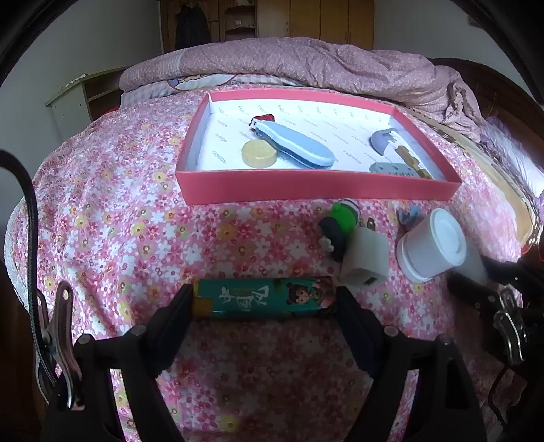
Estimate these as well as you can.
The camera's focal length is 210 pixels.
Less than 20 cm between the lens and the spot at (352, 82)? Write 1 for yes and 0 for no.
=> 0
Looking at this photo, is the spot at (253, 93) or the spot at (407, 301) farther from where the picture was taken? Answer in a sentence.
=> Checking the spot at (253, 93) against the spot at (407, 301), the farther from the camera turns out to be the spot at (253, 93).
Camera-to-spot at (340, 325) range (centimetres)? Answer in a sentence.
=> From where the picture was taken, the spot at (340, 325) is about 9.5 cm away.
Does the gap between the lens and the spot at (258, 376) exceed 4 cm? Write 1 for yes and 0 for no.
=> 1
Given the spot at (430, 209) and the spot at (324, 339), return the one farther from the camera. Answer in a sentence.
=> Depth comparison of the spot at (430, 209) and the spot at (324, 339): the farther is the spot at (430, 209).
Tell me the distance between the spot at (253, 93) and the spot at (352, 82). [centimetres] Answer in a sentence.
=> The distance of the spot at (253, 93) from the spot at (352, 82) is about 58.8 cm.
